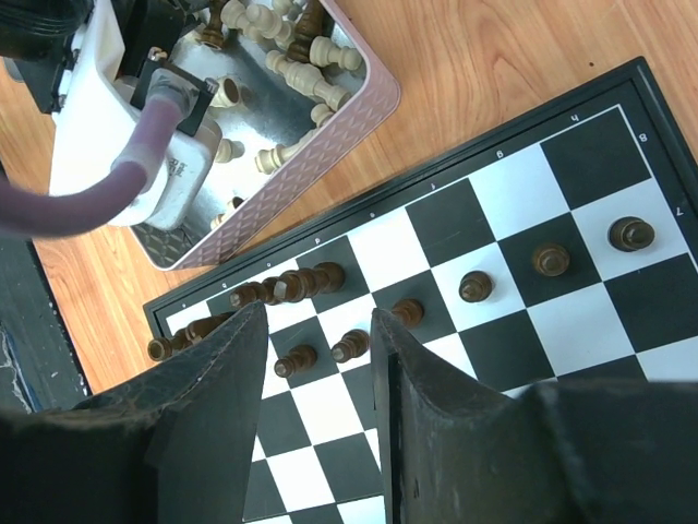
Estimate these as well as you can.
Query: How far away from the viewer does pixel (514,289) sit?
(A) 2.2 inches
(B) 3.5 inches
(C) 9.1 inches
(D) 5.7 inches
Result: C
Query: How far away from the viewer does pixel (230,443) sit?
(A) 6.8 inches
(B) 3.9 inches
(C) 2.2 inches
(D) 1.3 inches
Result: B
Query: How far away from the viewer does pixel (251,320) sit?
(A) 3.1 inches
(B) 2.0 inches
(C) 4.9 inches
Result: C
